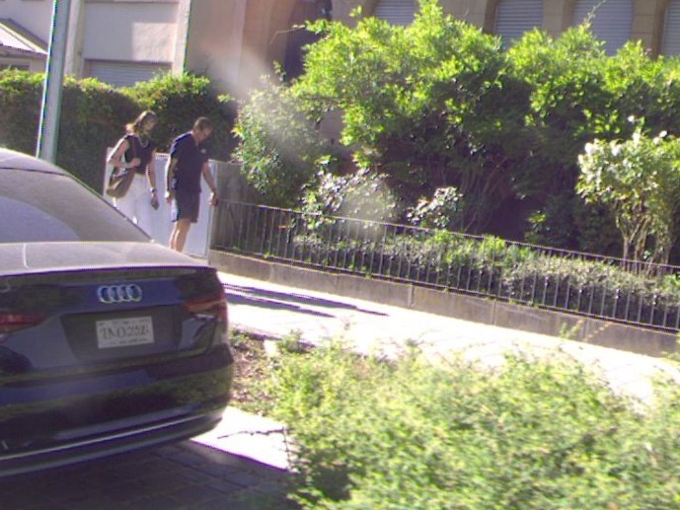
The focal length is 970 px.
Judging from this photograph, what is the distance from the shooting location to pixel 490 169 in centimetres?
1254

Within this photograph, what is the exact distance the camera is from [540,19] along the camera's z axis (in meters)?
14.1

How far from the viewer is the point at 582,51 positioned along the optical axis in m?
11.8

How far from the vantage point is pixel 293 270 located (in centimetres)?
1141

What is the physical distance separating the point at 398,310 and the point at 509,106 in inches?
129

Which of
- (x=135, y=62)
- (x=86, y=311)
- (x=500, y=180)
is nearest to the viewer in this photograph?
(x=86, y=311)

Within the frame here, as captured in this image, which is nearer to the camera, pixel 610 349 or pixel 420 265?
pixel 610 349

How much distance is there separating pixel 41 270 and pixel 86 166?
39.3 ft

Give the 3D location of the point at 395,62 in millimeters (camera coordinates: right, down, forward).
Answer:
(753, -2453, 12862)

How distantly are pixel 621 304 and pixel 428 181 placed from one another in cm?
445

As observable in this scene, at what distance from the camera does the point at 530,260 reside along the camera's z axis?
10020 mm

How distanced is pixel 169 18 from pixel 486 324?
423 inches

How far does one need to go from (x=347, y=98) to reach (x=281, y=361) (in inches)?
298

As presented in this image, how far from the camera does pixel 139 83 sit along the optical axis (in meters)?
19.0

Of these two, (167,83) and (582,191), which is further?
(167,83)

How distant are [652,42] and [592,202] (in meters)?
3.51

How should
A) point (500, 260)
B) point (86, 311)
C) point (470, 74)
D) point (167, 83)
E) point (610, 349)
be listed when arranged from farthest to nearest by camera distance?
point (167, 83) > point (470, 74) > point (500, 260) > point (610, 349) > point (86, 311)

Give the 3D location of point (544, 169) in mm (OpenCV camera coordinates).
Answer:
(2506, -1005, 11660)

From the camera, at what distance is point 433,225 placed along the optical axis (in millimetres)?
11245

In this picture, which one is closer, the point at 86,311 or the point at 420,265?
the point at 86,311

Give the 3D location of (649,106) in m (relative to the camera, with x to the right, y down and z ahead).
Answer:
(3.67, -1.69, 11.11)

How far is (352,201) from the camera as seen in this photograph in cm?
1313

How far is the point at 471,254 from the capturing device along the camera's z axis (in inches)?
407
